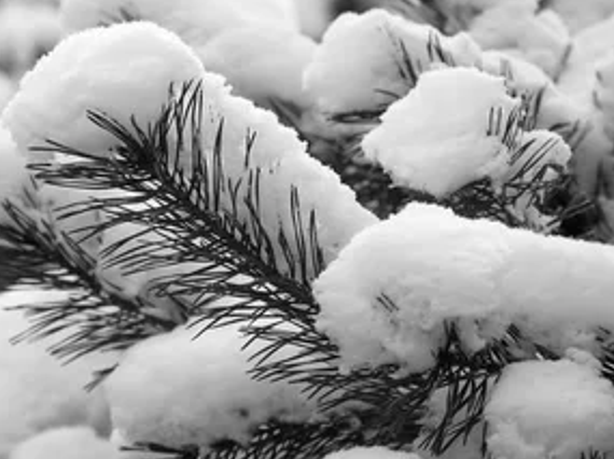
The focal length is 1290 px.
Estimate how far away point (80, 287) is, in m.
0.81
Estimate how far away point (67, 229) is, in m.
0.79
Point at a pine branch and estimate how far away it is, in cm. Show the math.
Pixel: (205, 233)
Edge pixels: (91, 115), (337, 376)
Span in the image = √((337 - 91)² + (376 - 115)²) = 359 px
Actual span ≈ 19.0 cm
Distance from the camera = focal length × actual span / span in the image = 1290 × 19.0 / 359 = 68.3 cm
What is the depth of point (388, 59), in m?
0.81
